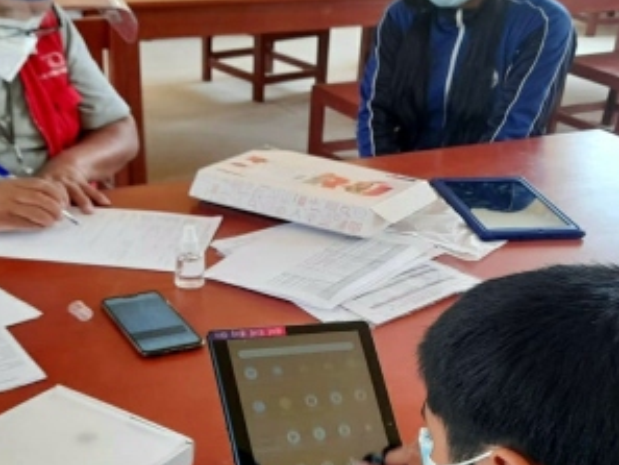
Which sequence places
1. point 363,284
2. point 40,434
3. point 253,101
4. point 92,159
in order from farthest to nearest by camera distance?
point 253,101
point 92,159
point 363,284
point 40,434

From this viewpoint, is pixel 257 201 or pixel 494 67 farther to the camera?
pixel 494 67

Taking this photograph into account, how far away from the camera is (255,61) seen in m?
4.28

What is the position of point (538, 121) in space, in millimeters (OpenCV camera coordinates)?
(568, -273, 2185)

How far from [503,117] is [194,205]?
99 centimetres

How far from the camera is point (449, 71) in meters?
2.21

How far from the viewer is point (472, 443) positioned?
0.68 meters

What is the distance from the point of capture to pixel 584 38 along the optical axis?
5836 millimetres

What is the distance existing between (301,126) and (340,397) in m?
3.21

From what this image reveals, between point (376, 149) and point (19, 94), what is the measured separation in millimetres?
973

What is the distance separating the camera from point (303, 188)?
140 centimetres

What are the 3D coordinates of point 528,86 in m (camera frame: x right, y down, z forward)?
(0.53, -0.35, 2.14)

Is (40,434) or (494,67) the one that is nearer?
(40,434)

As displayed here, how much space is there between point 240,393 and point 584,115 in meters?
3.92

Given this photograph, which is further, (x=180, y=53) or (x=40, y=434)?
(x=180, y=53)

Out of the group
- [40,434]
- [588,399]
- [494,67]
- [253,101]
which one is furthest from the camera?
[253,101]

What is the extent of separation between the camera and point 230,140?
150 inches

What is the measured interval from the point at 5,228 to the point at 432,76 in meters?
1.25

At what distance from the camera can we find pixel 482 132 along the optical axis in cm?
222

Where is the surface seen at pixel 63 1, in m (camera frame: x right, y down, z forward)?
(-0.42, -0.40, 1.54)

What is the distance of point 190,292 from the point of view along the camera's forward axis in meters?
1.19

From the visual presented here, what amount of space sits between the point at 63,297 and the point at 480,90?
4.41 ft

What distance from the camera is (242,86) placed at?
4566 mm
